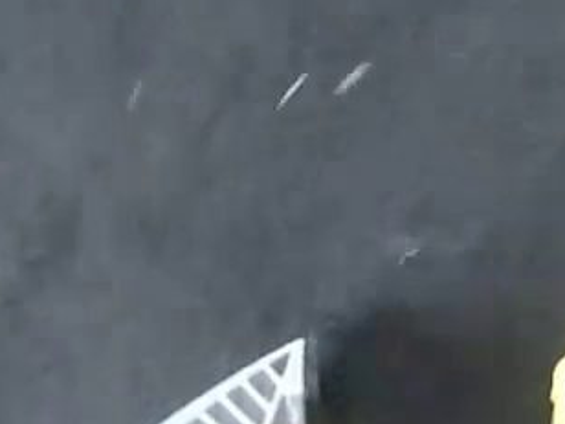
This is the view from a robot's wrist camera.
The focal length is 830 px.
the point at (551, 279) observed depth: 128mm
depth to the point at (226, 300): 138mm
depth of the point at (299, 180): 134mm
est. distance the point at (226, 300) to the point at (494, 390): 46mm
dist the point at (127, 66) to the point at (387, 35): 42mm
